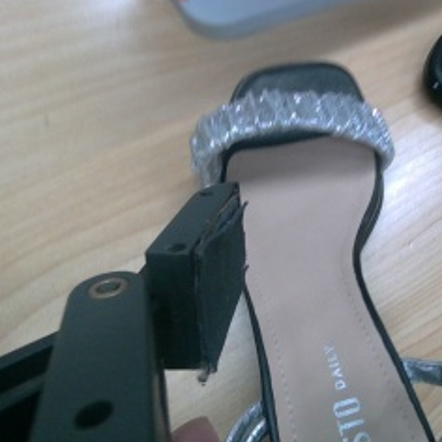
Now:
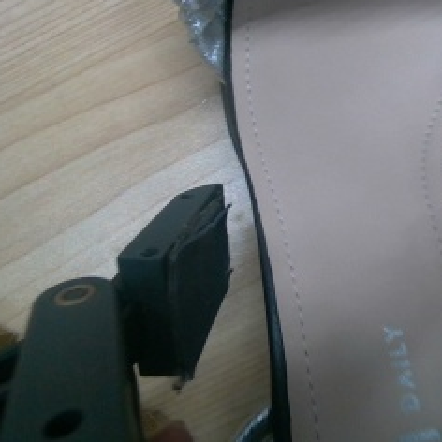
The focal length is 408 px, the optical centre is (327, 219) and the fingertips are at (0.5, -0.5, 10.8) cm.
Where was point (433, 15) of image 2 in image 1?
[342, 178]
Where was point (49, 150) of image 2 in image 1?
[94, 264]
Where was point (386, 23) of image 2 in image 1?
[315, 182]
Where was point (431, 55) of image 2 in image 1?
[342, 200]
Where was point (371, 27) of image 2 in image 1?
[307, 185]
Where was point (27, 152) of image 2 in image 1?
[77, 266]
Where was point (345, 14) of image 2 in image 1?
[291, 178]
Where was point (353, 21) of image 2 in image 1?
[296, 182]
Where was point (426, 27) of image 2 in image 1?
[338, 184]
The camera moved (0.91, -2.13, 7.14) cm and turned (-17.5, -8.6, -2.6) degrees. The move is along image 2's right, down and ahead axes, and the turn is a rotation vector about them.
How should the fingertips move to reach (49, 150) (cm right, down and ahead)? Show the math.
In image 1: (94, 264)
Lens distortion: small
With the camera's turn undone = (94, 264) rotated by (17.5, 8.6, 2.6) degrees = (168, 130)
Parallax in x = 168 - 49 = 119 px
Pixels from centre = 168 - 327 = -159 px
Depth = (focal length * move right - pixels from centre * move ahead) / parallax = (408 * 0.91 - (-159) * 7.14) / 119 = (371.28 - (-1135.26)) / 119 = 1506.54 / 119 = 12.7 cm
Right of the camera = (x - centre x) * depth / focal length = (49 - 327) * 12.7 / 408 = -8.7 cm
Down from the camera = (y - centre y) * depth / focal length = (150 - 219) * 12.7 / 408 = -2.1 cm
Offset = (right, down, depth) - fingertips = (-8.7, -2.1, 12.7) - (0.5, -0.5, 10.8) = (-9.2, -1.6, 1.9) cm
Would closing now pinch that exact spot? no
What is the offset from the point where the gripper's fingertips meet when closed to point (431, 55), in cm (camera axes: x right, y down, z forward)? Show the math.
In image 1: (342, 200)
Lens distortion: small, but the parallax is too slight for a reliable depth
Estimated depth ~ 11.5 cm
Right of the camera = (x - centre x) * depth / focal length = (431 - 327) * 11.5 / 408 = 2.9 cm
Down from the camera = (y - centre y) * depth / focal length = (55 - 219) * 11.5 / 408 = -4.6 cm
Offset = (right, down, depth) - fingertips = (2.9, -4.6, 11.5) - (0.5, -0.5, 10.8) = (2.4, -4.1, 0.7) cm
Would closing now pinch that exact spot? no
